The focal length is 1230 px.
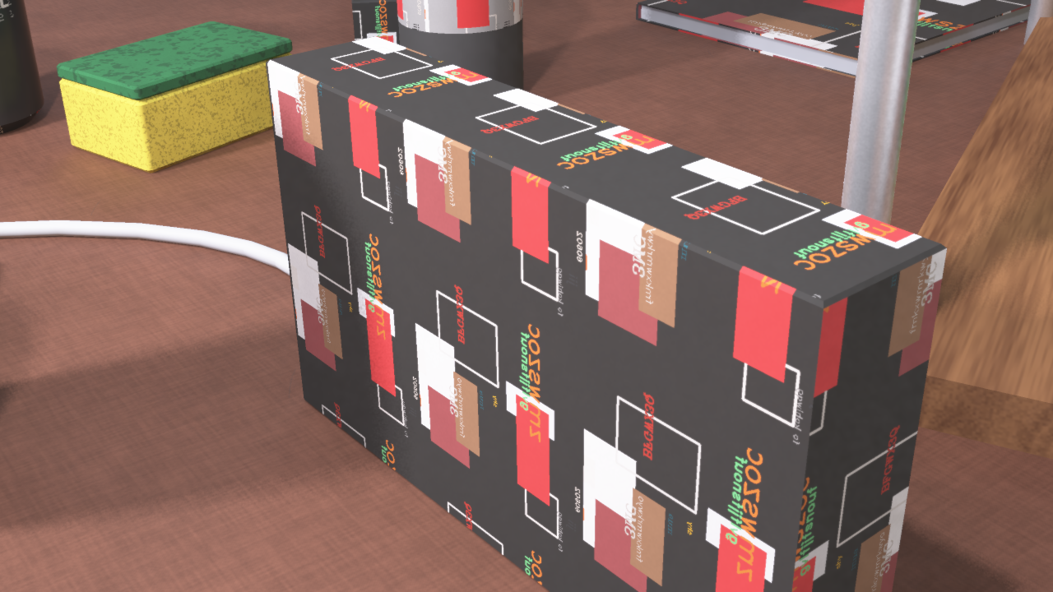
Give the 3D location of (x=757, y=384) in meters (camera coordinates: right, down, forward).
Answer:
(0.040, 0.015, 0.213)

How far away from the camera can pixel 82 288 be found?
433mm

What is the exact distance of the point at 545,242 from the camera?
248 mm

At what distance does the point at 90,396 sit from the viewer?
1.212 ft

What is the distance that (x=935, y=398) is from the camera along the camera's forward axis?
34.3 cm

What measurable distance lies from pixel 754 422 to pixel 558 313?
52mm

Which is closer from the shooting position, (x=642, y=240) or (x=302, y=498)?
(x=642, y=240)

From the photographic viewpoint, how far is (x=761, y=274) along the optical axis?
20.5cm

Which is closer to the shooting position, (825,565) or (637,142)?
(825,565)

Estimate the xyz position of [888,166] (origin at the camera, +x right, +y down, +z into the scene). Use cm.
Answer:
(9.3, -3.3, 31.7)

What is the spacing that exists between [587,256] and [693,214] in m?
0.02

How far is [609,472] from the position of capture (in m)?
0.26

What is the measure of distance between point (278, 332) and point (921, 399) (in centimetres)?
23.2

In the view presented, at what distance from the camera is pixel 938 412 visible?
1.131ft

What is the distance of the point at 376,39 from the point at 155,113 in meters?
0.22

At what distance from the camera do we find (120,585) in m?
0.29

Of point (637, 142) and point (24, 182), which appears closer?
point (637, 142)
